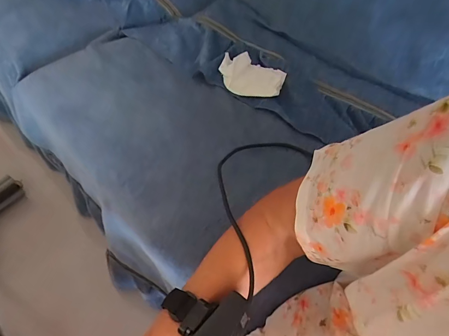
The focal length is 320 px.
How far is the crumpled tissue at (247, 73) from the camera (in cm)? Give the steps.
Endpoints: (221, 63), (280, 90)
True span ≈ 12.2 cm
Span in pixels = √((280 − 221)² + (90 − 63)²) = 65 px
Depth = focal length × true span ÷ span in pixels = 320 × 12.2 ÷ 65 = 60.1 cm
